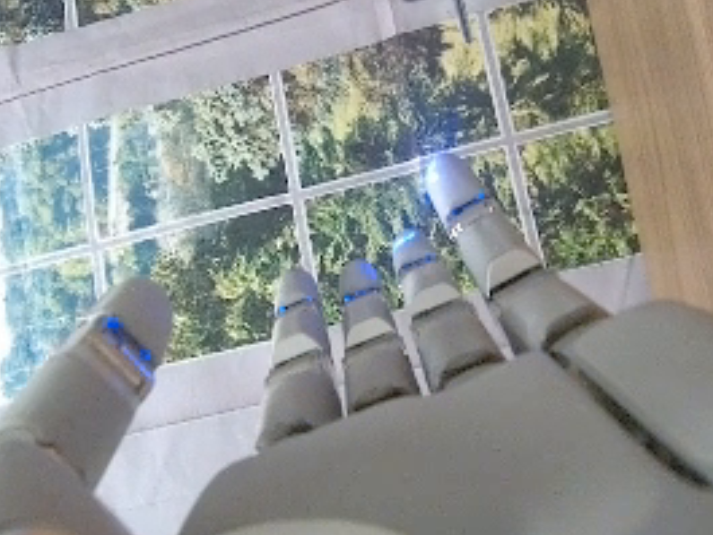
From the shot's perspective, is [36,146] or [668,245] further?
[36,146]

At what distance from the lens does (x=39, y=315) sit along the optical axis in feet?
1.84

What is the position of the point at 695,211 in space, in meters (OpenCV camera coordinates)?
(0.222, -0.034, 0.395)

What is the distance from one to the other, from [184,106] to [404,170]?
219mm

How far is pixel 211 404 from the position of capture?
20.72 inches

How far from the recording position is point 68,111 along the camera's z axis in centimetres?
58.9

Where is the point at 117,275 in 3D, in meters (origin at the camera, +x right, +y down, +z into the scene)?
(-0.221, 0.007, 0.555)

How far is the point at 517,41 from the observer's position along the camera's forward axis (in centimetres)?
53.9

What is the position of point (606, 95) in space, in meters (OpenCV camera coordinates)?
(0.216, -0.136, 0.518)

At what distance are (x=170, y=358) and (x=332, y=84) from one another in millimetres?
272

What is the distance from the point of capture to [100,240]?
1.851ft

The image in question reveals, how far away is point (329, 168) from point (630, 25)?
0.864 feet

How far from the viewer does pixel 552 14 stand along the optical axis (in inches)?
21.14

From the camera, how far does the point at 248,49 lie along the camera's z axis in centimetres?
57.3

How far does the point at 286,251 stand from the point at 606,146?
291 millimetres

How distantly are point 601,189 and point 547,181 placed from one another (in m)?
0.04

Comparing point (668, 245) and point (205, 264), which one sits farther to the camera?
point (205, 264)

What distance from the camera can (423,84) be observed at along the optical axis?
0.55 m

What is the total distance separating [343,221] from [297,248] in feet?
0.15

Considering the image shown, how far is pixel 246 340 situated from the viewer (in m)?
0.53
